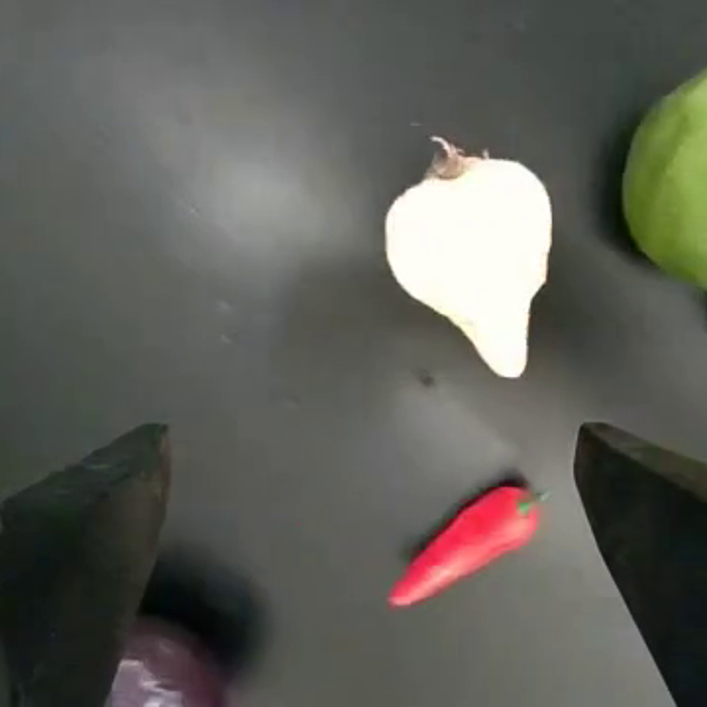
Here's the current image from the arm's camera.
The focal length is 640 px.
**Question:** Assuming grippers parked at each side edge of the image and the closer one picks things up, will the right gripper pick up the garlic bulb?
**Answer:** yes

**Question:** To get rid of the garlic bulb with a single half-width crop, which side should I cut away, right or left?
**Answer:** right

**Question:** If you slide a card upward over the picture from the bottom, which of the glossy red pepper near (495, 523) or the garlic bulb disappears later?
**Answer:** the garlic bulb

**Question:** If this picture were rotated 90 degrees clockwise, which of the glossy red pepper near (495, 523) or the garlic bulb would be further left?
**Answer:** the glossy red pepper

